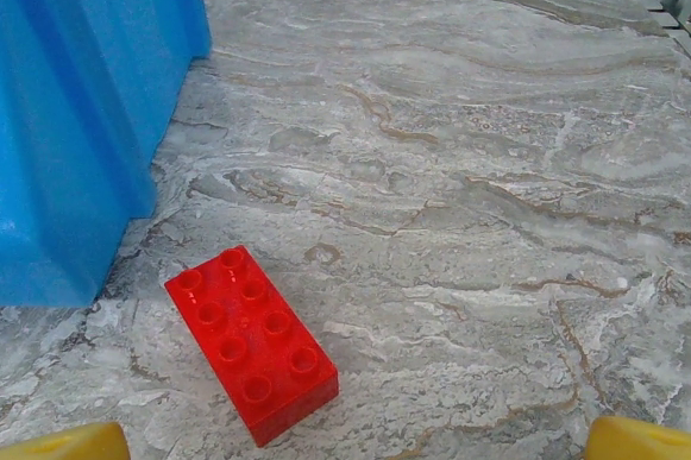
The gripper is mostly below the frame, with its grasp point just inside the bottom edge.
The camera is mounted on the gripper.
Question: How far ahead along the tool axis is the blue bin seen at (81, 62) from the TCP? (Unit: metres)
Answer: 0.091 m

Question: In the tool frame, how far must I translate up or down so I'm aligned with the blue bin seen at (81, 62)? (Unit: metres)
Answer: Up by 0.069 m

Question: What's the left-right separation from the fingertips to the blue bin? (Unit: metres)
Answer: Left by 0.087 m

